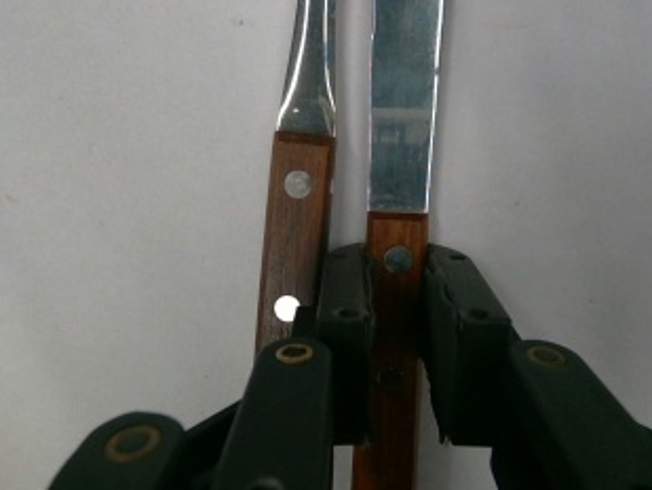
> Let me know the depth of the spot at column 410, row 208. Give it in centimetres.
8.7
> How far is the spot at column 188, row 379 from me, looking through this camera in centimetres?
11.1
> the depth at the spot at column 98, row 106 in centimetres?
10.2
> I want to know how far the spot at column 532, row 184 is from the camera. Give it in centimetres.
9.9
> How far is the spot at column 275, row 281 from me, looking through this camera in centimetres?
9.5
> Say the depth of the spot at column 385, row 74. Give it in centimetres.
9.2
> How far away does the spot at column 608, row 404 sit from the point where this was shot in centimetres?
5.7
